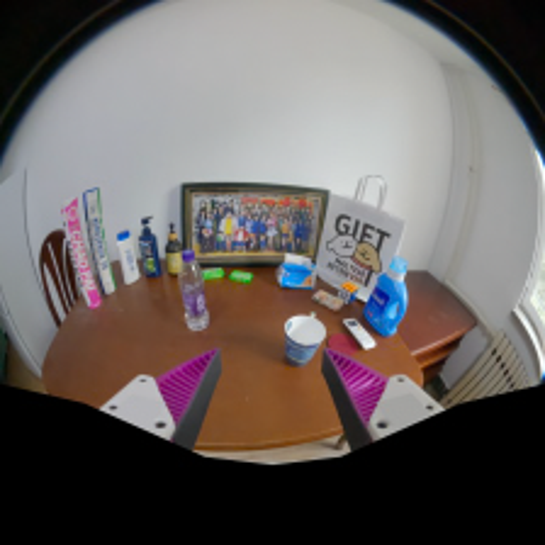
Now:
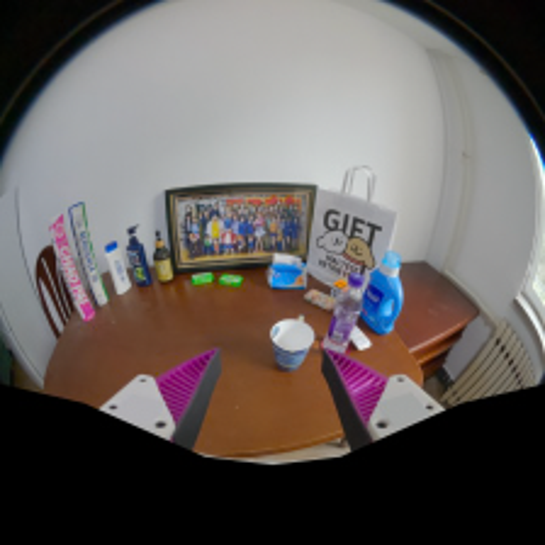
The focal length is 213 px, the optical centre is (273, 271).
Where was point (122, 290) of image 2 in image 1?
[131, 280]
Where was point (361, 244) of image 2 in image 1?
[369, 249]
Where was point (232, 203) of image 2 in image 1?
[247, 201]
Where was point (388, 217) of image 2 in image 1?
[396, 225]
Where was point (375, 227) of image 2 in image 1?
[384, 234]
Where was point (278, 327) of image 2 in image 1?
[291, 322]
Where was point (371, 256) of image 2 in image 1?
[378, 261]
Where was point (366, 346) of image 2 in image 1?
[370, 346]
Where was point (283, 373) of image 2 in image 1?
[293, 367]
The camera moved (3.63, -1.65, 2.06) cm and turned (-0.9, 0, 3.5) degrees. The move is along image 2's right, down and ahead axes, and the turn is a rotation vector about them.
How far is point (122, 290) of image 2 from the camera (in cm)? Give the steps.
Match in image 1: (131, 280)
Lens distortion: too large to triangulate
Depth ≈ 66.9 cm
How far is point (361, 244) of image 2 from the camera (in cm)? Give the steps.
Match in image 1: (369, 249)
Lens distortion: too large to triangulate
Depth ≈ 65.6 cm
